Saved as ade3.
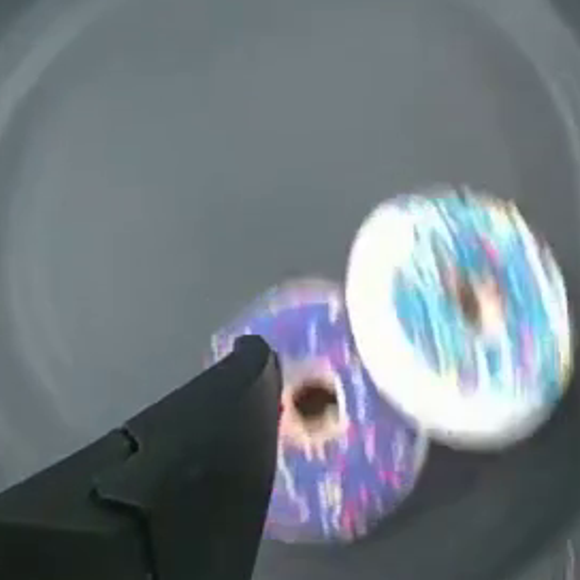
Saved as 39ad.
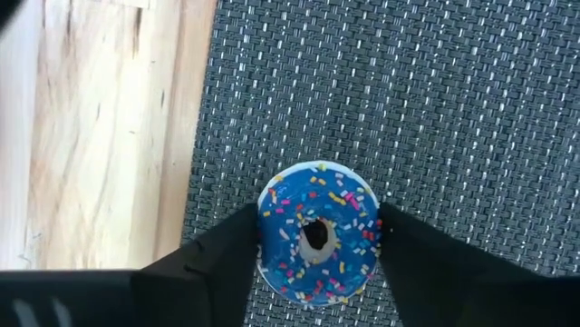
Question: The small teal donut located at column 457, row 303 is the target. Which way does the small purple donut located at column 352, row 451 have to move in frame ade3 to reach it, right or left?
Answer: right

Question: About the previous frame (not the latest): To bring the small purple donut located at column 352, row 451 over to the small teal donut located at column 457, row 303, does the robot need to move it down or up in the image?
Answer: up

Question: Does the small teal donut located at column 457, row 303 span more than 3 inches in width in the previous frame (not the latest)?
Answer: No.

